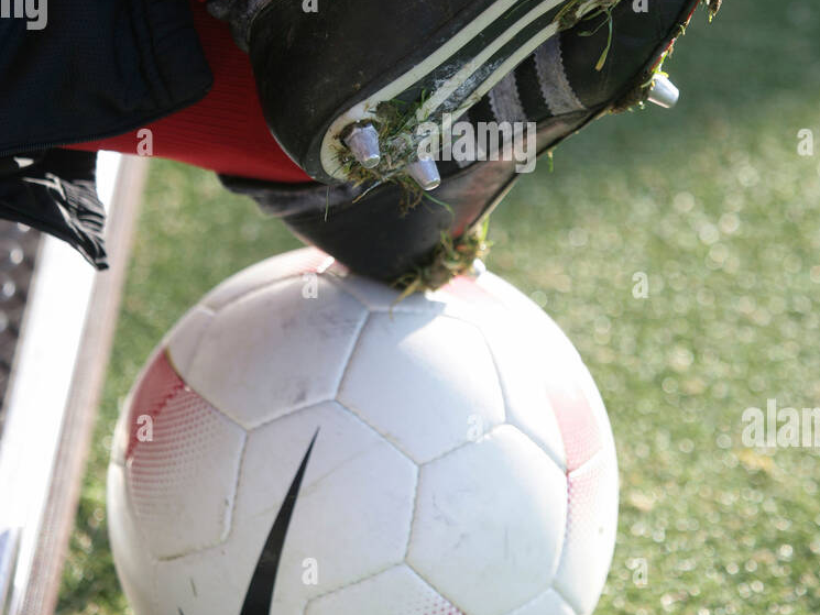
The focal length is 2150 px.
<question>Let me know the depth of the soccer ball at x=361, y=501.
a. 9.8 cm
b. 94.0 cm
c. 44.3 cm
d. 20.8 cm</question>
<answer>b</answer>
